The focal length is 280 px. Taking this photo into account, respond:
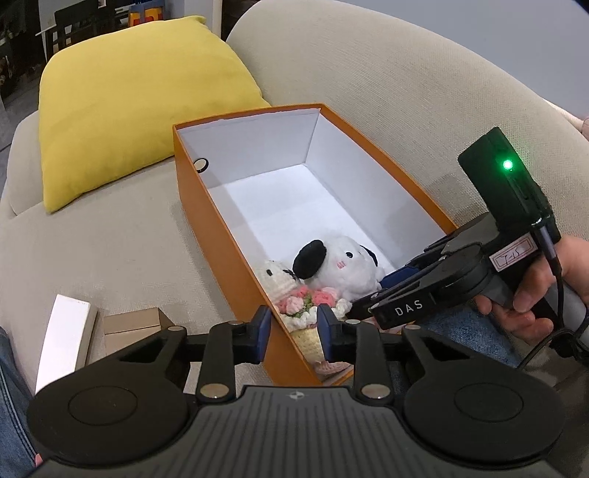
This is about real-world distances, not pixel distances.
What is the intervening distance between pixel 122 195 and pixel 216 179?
0.15 m

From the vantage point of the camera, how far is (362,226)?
37.0 centimetres

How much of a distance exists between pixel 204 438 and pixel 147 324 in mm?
188

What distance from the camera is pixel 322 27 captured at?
1.088 ft

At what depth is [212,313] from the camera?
269mm

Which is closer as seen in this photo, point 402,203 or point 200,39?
point 402,203

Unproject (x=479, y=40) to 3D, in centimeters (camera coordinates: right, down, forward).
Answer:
(32.0, -37.7, 33.0)

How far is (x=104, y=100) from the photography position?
31.8 centimetres

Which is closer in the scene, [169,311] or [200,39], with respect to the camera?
[169,311]

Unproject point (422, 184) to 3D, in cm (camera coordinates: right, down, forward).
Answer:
(14.4, -7.4, 32.3)

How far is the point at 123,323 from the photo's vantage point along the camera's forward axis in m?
0.19

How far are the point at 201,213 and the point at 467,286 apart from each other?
228 millimetres

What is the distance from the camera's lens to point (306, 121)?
0.36m

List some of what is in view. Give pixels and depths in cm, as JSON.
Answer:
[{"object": "sofa", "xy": [387, 92], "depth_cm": 31.3}]

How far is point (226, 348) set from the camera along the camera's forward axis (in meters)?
0.08

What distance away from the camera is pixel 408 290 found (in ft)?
0.58

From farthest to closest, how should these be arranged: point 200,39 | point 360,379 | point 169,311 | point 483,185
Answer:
point 200,39 → point 169,311 → point 483,185 → point 360,379

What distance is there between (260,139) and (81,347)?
13.18 inches
